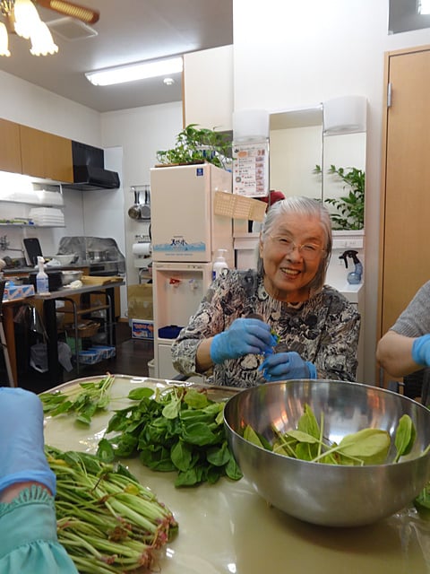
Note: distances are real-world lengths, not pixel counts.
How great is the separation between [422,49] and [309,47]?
732 mm

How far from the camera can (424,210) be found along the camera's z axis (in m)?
2.59

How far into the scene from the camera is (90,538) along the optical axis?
1.86 ft

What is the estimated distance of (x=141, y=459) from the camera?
824 millimetres

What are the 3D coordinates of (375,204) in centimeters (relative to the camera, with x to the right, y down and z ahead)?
(109, -56, 279)

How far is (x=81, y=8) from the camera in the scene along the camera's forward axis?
2664mm

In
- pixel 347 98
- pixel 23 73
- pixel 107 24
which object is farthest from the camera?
pixel 23 73

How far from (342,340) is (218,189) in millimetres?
1733

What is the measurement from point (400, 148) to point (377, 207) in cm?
39

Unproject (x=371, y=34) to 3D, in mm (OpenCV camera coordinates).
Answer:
(1028, -1659, 2709)

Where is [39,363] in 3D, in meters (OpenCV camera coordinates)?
(-1.60, 0.70, 3.77)

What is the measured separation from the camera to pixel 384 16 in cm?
266

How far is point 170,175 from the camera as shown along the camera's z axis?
2.71 meters

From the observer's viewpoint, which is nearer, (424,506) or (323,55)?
(424,506)

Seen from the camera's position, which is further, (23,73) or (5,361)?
(23,73)

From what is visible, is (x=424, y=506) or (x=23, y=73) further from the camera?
(x=23, y=73)

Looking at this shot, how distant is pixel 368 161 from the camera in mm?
2803

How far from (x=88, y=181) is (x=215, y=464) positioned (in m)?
5.32

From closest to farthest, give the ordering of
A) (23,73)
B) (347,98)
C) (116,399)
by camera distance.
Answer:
(116,399) → (347,98) → (23,73)

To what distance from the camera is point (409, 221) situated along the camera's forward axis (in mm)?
2637

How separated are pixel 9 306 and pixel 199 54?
2.46m

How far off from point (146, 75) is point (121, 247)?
2.42 metres

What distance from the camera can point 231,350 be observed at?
1203mm
